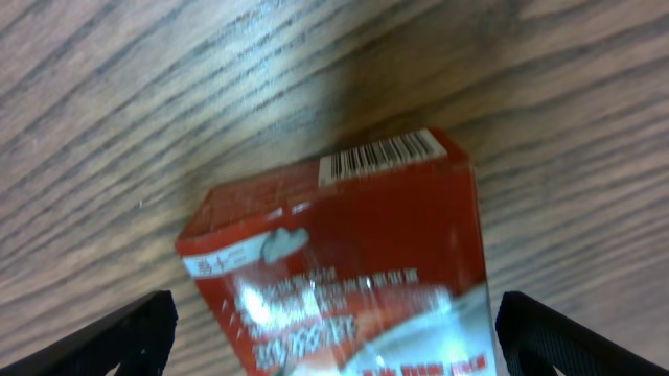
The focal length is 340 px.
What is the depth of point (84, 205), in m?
0.109
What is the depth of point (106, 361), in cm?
6.9
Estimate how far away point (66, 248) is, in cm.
11.6
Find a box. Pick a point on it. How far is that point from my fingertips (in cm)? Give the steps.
Where the fingertips would meet: pixel (330, 311), depth: about 9.5 cm
Box: pixel (328, 245), depth: about 8.0 cm
Forward = object depth - fingertip depth = 8.0 - 9.5 = -1.5 cm
Right of the fingertips: about 0.0 cm
Down from the fingertips: about -2.1 cm
Straight-line distance = sqrt(forward^2 + right^2 + down^2) = sqrt((-1.5)^2 + 0.0^2 + (-2.1)^2) = 2.6 cm
